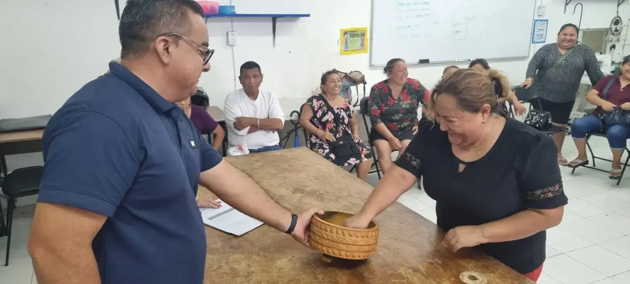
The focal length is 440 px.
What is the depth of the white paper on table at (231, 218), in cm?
168.8
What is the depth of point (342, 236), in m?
1.299
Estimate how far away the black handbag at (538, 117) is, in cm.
455.9
